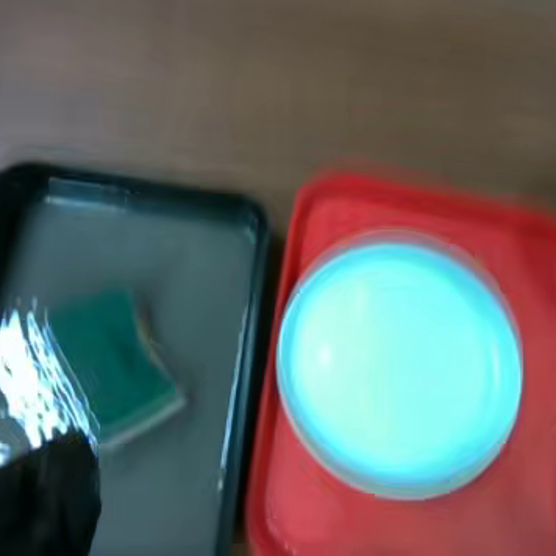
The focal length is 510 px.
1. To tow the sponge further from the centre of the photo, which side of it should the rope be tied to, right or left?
Left.
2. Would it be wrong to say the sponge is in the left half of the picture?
No.
